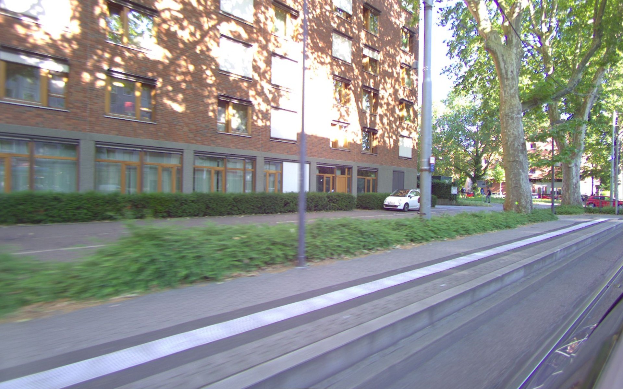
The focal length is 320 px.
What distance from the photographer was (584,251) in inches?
292

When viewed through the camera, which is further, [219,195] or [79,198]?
[219,195]

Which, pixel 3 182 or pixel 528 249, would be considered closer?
pixel 528 249

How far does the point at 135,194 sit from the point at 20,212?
11.3 ft

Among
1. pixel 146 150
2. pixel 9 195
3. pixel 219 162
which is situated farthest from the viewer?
pixel 219 162

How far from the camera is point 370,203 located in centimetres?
2207

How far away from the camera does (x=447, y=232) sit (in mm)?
8448

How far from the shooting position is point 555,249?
649cm

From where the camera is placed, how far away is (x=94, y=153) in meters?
13.5

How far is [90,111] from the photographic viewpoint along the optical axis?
1312 centimetres

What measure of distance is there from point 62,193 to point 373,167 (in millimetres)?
19725

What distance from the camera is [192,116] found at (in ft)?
52.3

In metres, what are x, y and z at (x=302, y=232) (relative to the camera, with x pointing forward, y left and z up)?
(5.81, 0.09, -0.72)

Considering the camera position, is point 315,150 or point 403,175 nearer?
point 315,150

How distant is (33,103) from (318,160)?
1446 centimetres

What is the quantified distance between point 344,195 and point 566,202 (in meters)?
14.5

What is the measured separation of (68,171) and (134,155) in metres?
2.56

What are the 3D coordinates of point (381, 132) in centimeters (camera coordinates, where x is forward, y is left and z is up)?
(2582, -597, 454)

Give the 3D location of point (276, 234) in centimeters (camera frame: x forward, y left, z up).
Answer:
(538, 51, -70)

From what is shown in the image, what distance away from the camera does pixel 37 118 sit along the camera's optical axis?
12053mm

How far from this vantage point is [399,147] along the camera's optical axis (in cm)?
2735

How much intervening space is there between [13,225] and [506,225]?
1619 centimetres

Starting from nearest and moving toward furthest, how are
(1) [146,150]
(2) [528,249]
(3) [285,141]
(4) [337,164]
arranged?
1. (2) [528,249]
2. (1) [146,150]
3. (3) [285,141]
4. (4) [337,164]
